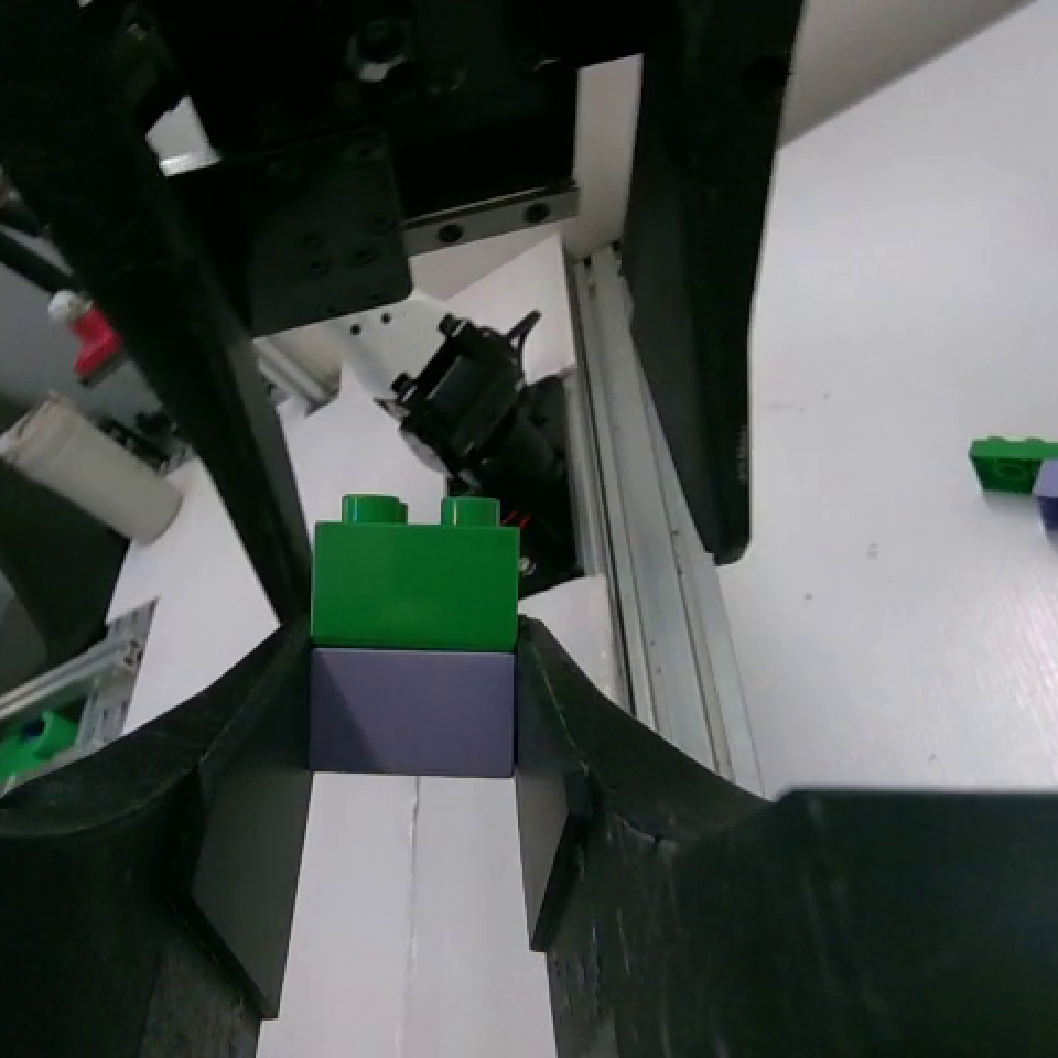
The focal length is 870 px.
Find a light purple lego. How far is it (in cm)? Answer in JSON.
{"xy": [393, 710], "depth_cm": 13.2}
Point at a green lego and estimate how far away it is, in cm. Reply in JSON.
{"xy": [397, 585], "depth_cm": 13.5}
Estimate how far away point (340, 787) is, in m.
0.603
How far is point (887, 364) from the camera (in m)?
0.511
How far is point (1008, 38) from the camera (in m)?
0.600
